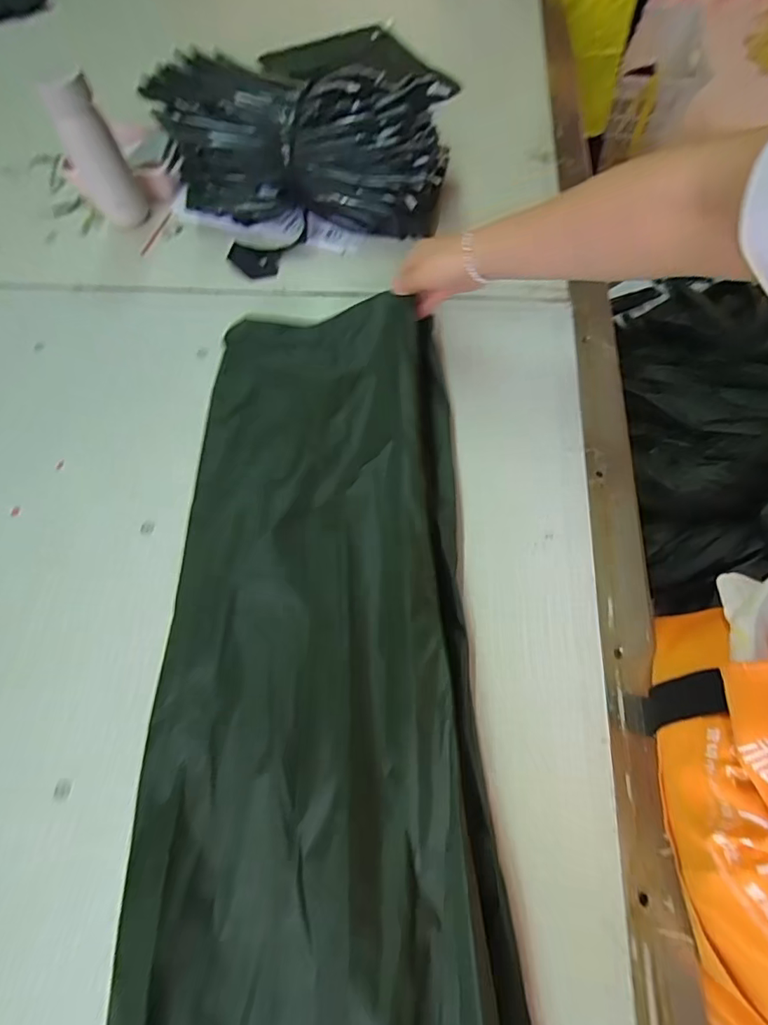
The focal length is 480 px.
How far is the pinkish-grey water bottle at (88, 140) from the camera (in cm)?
65.3
